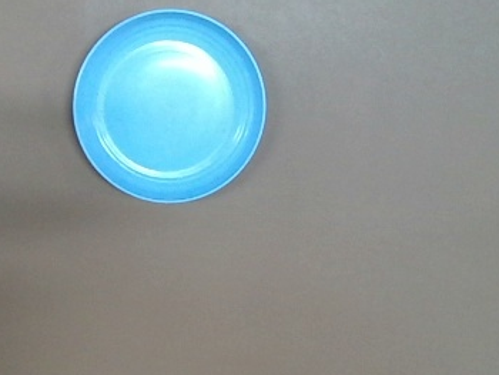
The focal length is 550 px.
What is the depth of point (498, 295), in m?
0.65
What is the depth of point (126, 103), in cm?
57.6
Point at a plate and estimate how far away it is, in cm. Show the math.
Location: (170, 99)
Edge pixels: (73, 105), (265, 105)
Apparent span = 265 − 73 = 192 px
Actual span ≈ 19.8 cm
Distance from the camera = focal length × actual span ÷ apparent span = 550 × 19.8 ÷ 192 = 56.7 cm
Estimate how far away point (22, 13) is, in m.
0.56
